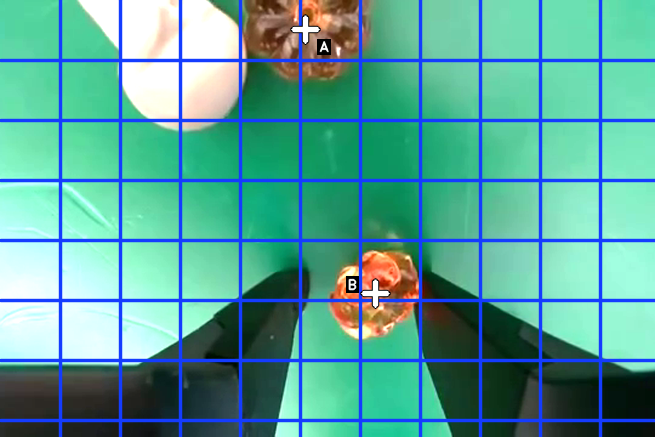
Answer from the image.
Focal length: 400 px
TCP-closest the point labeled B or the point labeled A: The point labeled B.
